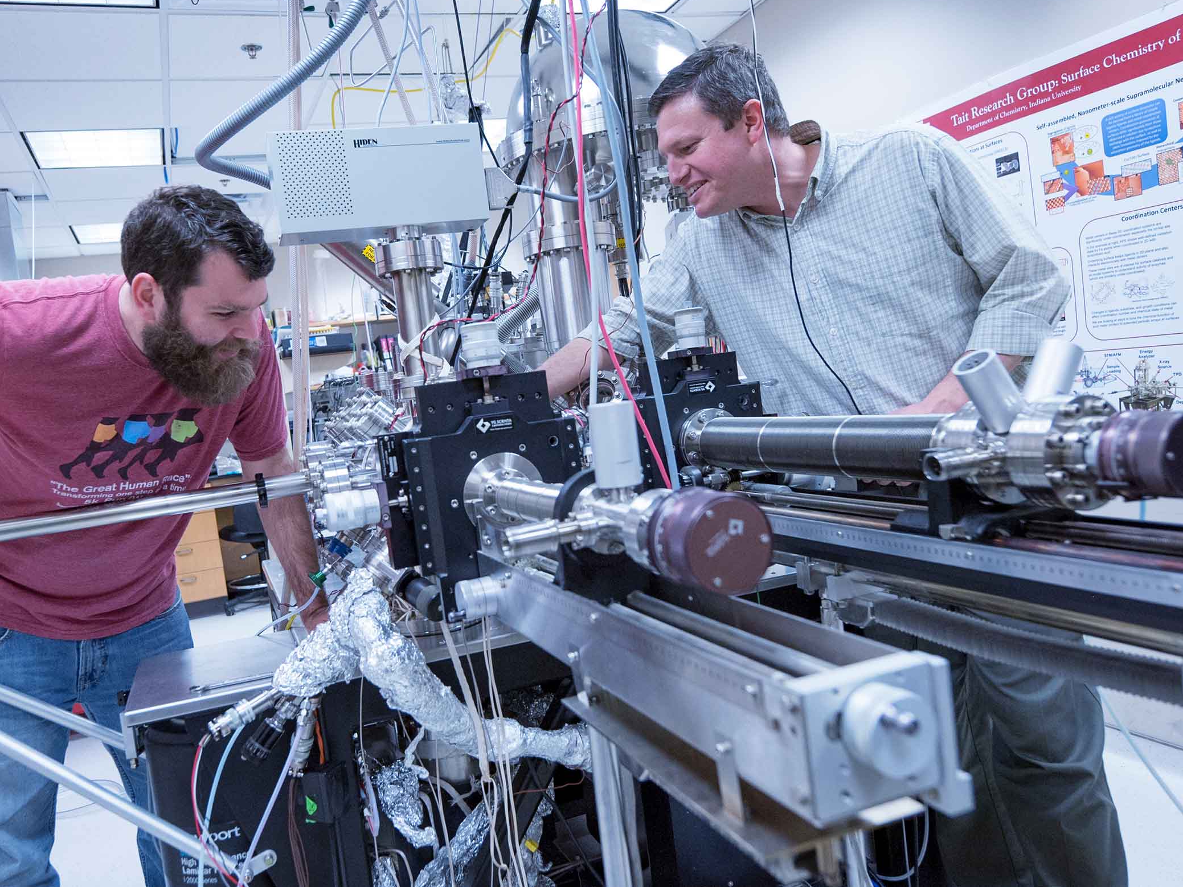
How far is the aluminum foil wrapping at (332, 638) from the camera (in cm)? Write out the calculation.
Opposite edges: (371, 576), (279, 691)
Real span ≈ 19.5 cm
Span in the image = √((371 - 279)² + (691 - 576)²) = 147 px
Focal length ≈ 860 px
Distance from the camera = focal length × real span / span in the image = 860 × 19.5 / 147 = 114.1 cm
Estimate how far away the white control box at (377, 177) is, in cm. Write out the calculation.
Opposite edges: (271, 189), (485, 178)
Real span ≈ 30.7 cm
Span in the image = √((485 - 271)² + (189 - 178)²) = 214 px
Distance from the camera = focal length × real span / span in the image = 860 × 30.7 / 214 = 123.4 cm
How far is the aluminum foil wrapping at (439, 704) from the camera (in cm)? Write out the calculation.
Opposite edges: (343, 594), (586, 769)
Real span ≈ 38.9 cm
Span in the image = √((586 - 343)² + (769 - 594)²) = 299 px
Distance from the camera = focal length × real span / span in the image = 860 × 38.9 / 299 = 111.9 cm
